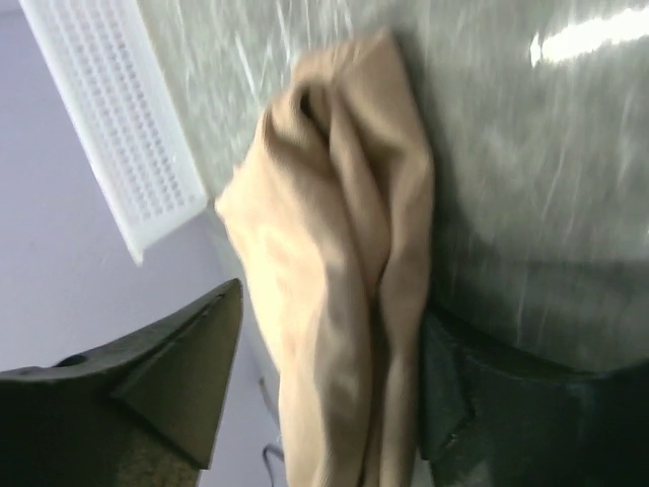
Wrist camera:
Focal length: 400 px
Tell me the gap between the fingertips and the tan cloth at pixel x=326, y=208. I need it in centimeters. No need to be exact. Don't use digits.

Four centimetres

